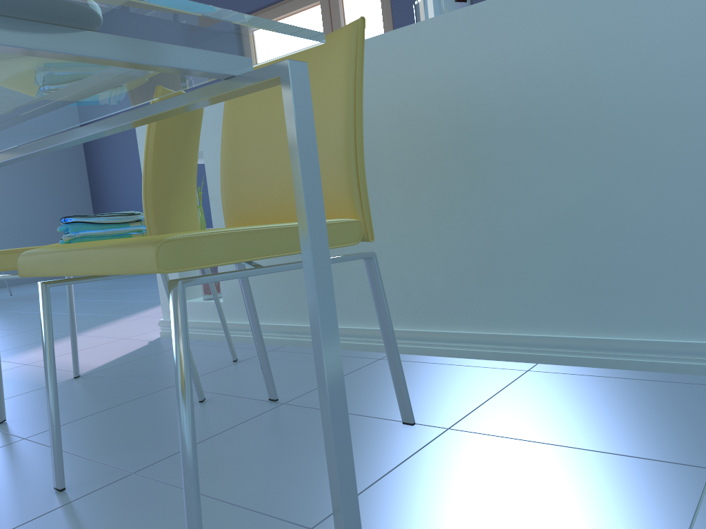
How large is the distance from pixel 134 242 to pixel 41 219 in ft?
19.8

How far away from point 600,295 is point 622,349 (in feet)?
0.38

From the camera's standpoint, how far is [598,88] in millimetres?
1211

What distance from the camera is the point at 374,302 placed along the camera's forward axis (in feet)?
3.37

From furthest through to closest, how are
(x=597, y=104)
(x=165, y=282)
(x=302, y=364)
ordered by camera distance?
(x=302, y=364) > (x=165, y=282) > (x=597, y=104)

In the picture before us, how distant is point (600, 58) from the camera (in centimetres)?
120

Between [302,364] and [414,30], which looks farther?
[302,364]

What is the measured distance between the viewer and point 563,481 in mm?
807

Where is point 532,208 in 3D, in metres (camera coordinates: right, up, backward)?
(0.39, 0.12, -1.33)

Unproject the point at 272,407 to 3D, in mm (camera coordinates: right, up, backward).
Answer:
(-165, -294, -1258)

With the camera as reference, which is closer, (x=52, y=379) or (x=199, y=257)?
(x=199, y=257)

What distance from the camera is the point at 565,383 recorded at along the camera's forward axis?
120 centimetres

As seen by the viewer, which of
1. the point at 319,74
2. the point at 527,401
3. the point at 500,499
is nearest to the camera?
the point at 500,499

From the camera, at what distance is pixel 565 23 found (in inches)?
48.4

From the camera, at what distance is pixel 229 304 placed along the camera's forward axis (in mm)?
1979

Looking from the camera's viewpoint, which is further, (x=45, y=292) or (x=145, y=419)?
(x=145, y=419)

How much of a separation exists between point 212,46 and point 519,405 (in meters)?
0.81

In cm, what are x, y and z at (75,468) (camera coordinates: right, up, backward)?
(-47, -35, -104)

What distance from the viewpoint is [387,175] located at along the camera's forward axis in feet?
5.05

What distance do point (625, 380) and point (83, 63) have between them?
106 cm

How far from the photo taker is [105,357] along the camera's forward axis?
6.46 ft

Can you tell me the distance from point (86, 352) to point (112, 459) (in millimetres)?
1132

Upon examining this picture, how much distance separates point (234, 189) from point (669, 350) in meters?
0.90
